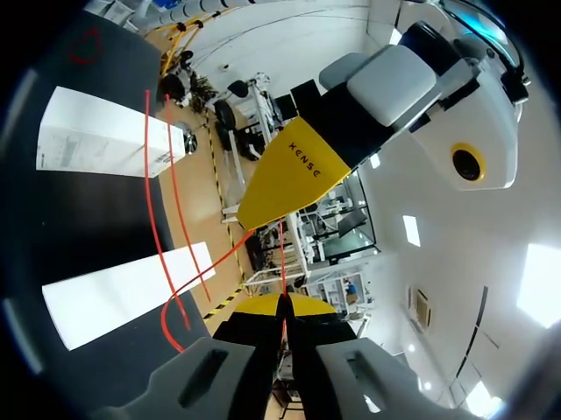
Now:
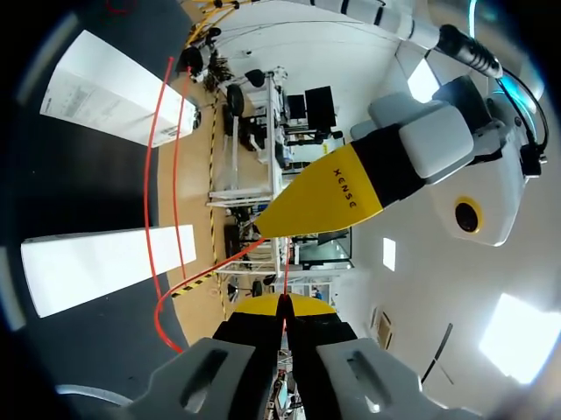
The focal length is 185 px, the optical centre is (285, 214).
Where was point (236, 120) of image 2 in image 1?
[231, 134]
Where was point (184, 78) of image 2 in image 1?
[170, 106]
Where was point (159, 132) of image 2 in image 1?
[154, 161]
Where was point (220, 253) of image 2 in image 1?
[246, 266]
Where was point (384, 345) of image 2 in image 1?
[425, 322]
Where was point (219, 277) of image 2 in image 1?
[250, 290]
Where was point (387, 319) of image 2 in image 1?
[423, 296]
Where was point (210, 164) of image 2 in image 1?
[217, 183]
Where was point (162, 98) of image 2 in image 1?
[148, 129]
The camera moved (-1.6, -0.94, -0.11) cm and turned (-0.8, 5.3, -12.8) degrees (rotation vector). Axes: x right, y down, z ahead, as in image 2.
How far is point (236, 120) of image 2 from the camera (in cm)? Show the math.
Same point in image 1: (231, 134)
Lens distortion: too large to triangulate
Estimated depth: about 214.6 cm
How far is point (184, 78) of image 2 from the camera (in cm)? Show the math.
Same point in image 1: (170, 106)
Lens distortion: too large to triangulate
Estimated depth: about 123.4 cm
